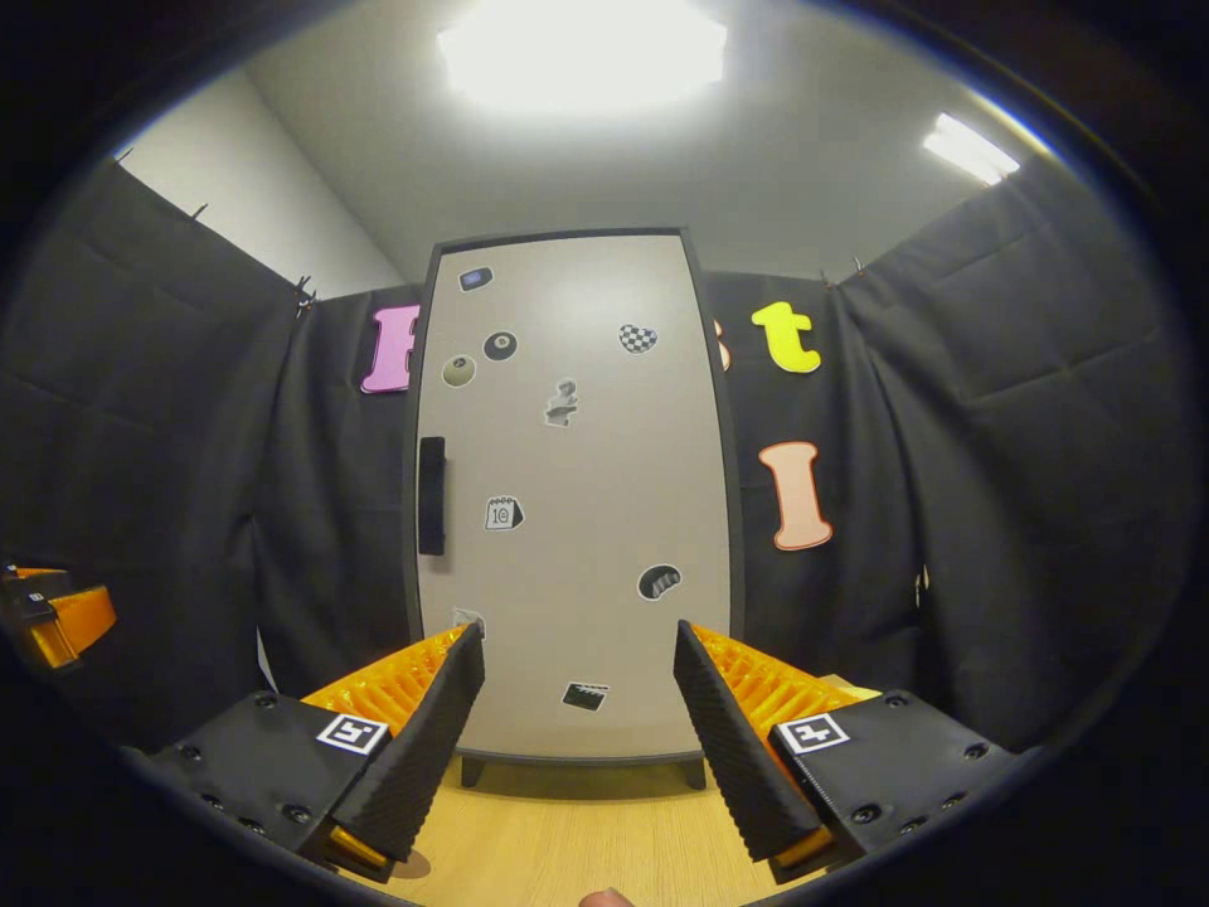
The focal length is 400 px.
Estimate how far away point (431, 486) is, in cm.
41.8
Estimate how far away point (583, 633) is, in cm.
39.9
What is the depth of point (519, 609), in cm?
41.0
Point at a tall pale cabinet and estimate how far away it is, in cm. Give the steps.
Position in the image: (577, 504)
Opposite edges: (415, 501), (729, 494)
Apparent size = sqrt((729 - 415)^2 + (501 - 494)^2) = 314 px
True size: about 34.0 cm
Distance = focal length * true size / apparent size = 400 * 34.0 / 314 = 43.3 cm
